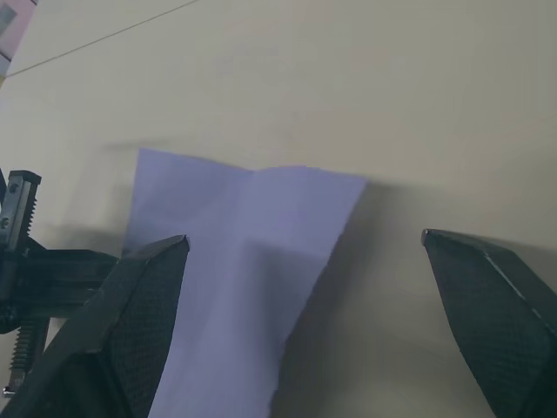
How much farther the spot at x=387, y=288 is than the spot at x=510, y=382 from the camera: 0.034 m.
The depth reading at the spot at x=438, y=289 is 0.091 m.
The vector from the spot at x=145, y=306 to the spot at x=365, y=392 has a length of 0.064 m.
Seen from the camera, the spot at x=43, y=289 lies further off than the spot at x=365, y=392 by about 0.069 m.
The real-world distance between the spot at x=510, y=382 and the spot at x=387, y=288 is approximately 0.038 m.
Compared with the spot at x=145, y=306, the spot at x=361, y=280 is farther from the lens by 0.034 m.
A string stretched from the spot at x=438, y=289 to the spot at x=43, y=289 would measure 0.172 m.
